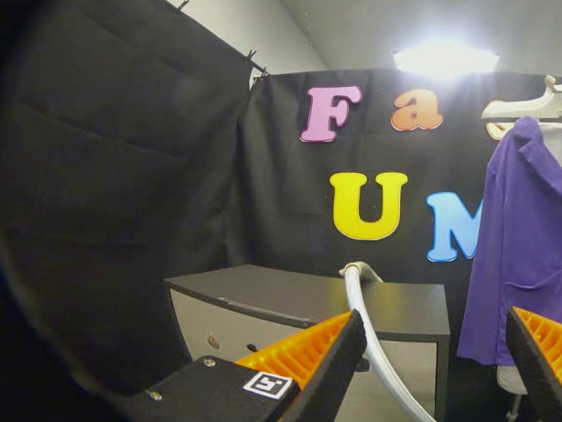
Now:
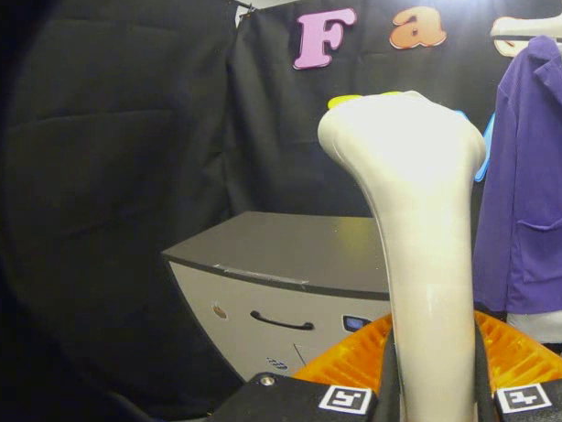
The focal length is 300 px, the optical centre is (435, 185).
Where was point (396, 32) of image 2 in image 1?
[397, 114]
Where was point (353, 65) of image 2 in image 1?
[356, 143]
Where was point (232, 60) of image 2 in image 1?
[243, 122]
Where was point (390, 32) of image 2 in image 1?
[391, 113]
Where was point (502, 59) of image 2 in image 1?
[492, 141]
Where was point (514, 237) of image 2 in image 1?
[503, 297]
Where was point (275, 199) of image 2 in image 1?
[271, 261]
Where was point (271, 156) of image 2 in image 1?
[271, 220]
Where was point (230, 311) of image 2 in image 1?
[224, 342]
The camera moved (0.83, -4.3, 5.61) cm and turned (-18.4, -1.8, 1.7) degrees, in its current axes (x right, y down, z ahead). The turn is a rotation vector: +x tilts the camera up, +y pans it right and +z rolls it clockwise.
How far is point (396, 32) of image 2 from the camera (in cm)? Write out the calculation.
Same point in image 1: (397, 114)
Lens distortion: too large to triangulate
Depth by eye ≈ 103.2 cm
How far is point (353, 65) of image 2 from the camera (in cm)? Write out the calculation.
Same point in image 1: (356, 143)
Lens distortion: too large to triangulate
Depth by eye ≈ 103.9 cm
